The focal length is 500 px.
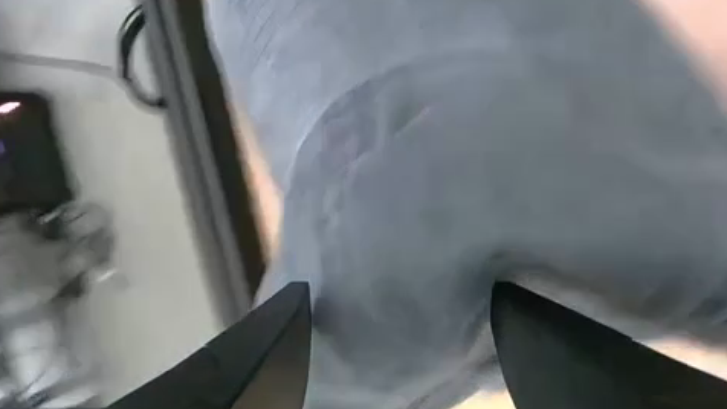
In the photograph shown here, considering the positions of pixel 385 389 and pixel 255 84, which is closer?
pixel 385 389

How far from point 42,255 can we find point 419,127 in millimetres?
2475

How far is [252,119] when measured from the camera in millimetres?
168

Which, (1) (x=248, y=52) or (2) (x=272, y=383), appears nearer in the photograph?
(2) (x=272, y=383)

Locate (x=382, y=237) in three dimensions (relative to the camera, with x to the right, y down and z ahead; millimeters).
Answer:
(4, 8, 118)

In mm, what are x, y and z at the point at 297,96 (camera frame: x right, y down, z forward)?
(-20, -32, 147)

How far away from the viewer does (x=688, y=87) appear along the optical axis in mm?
127

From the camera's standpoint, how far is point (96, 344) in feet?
6.683

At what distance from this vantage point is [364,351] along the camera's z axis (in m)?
0.119

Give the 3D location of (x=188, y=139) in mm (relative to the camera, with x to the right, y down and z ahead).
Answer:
(-77, -29, 216)

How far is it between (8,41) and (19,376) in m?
1.464

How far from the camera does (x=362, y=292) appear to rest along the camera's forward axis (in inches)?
4.64

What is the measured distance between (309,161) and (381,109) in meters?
0.024

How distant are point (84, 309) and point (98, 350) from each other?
18.4 centimetres

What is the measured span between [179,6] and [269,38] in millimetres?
89

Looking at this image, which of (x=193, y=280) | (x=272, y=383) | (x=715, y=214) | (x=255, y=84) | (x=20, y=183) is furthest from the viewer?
(x=20, y=183)

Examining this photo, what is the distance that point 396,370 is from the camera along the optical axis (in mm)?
120

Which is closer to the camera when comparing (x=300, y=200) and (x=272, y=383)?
(x=272, y=383)

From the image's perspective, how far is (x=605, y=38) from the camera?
129 millimetres

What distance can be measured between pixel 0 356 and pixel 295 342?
101.13 inches

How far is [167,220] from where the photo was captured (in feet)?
5.318

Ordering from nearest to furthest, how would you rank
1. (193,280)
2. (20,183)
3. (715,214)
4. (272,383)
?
1. (272,383)
2. (715,214)
3. (193,280)
4. (20,183)

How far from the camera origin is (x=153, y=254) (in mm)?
1698
